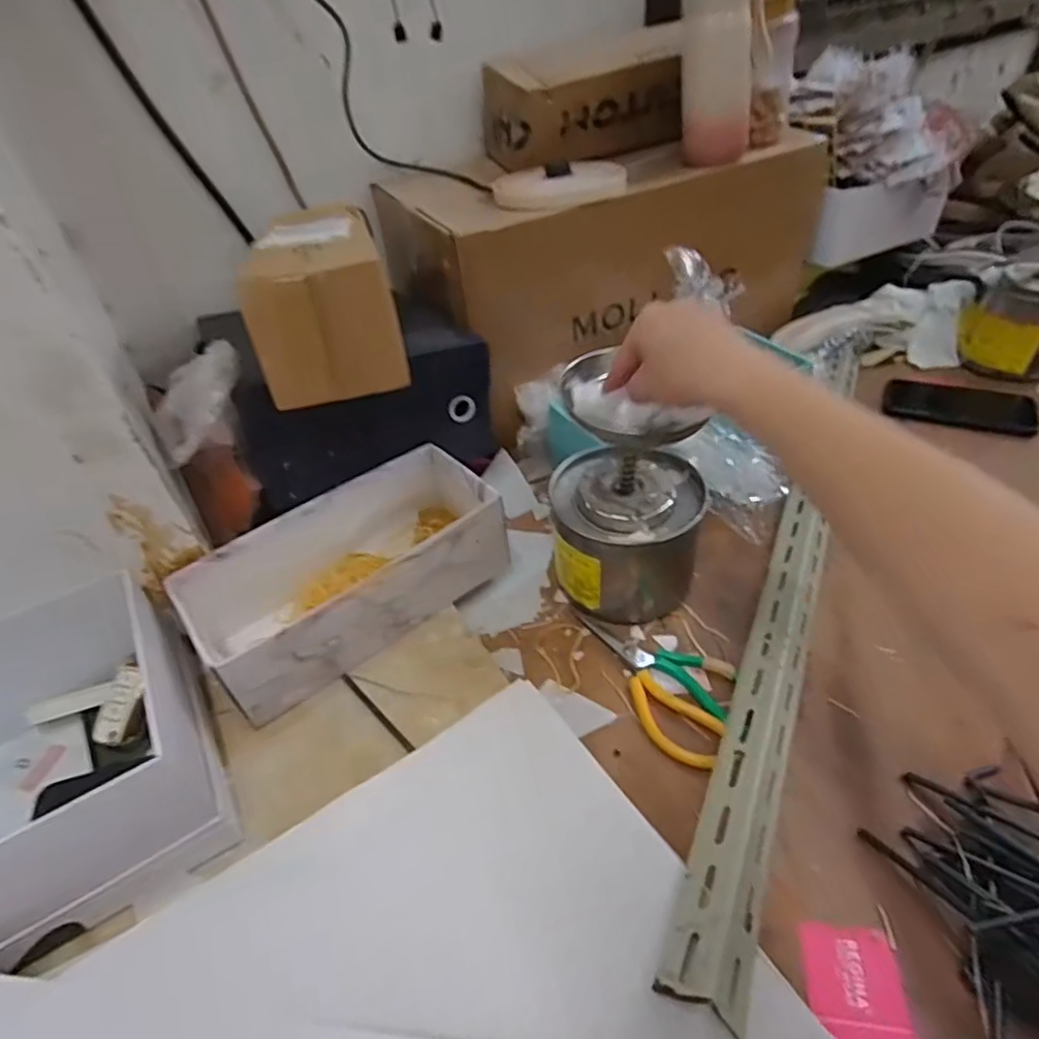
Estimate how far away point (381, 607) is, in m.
0.552
